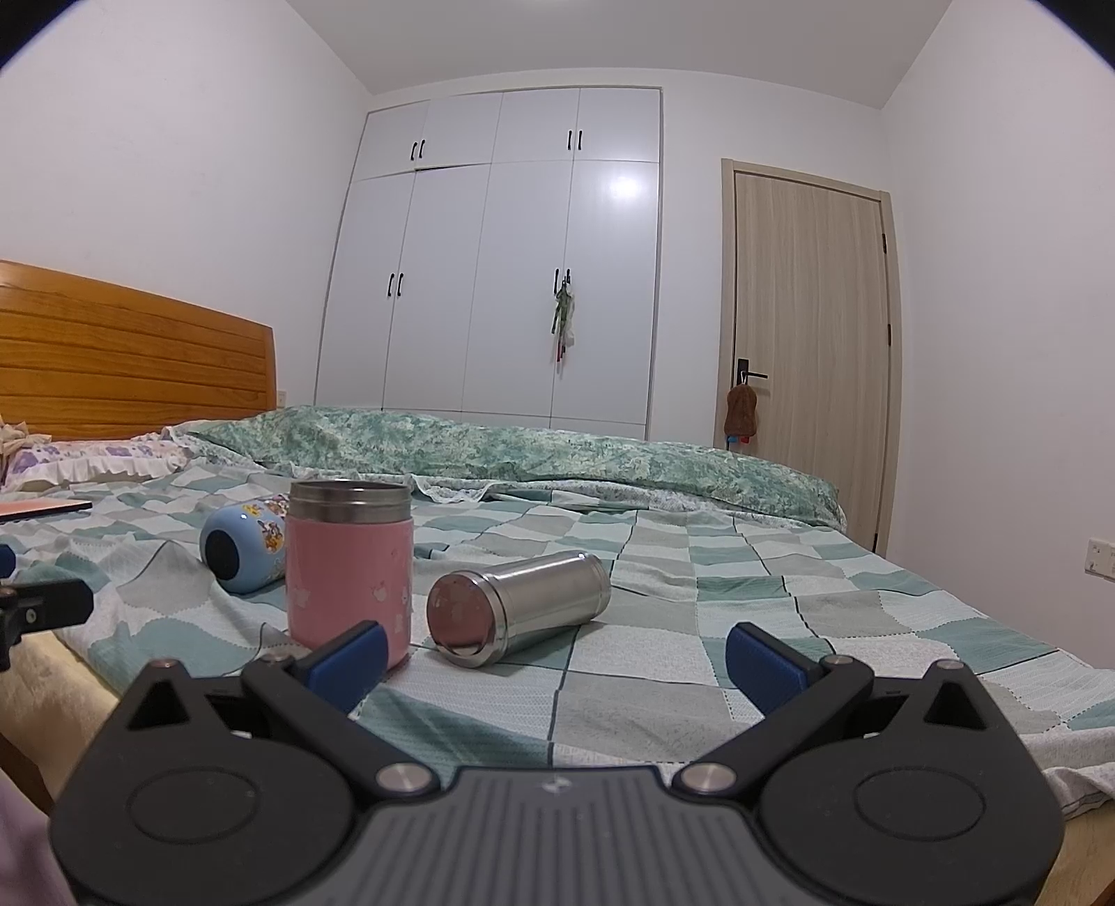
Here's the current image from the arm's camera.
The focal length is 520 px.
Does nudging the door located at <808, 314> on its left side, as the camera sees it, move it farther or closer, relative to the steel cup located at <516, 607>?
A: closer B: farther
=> B
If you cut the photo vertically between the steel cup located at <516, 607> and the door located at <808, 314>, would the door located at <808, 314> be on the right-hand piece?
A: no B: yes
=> B
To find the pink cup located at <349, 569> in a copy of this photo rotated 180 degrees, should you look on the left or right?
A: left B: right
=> B
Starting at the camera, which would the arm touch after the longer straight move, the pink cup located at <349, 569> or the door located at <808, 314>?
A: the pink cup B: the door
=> B
